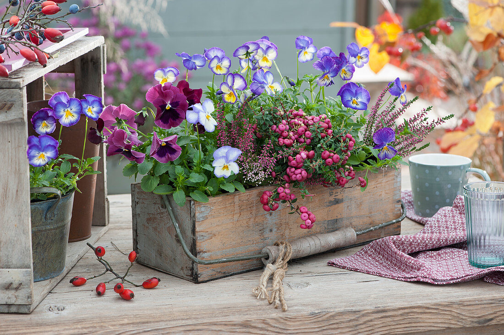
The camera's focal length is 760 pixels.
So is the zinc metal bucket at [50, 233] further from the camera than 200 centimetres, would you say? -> No.
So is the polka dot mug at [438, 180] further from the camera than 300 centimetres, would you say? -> No.
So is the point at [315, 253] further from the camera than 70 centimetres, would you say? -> Yes.
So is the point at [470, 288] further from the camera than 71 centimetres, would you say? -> Yes.
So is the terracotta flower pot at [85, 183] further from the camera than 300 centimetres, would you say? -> No.
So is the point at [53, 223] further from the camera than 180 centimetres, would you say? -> No.
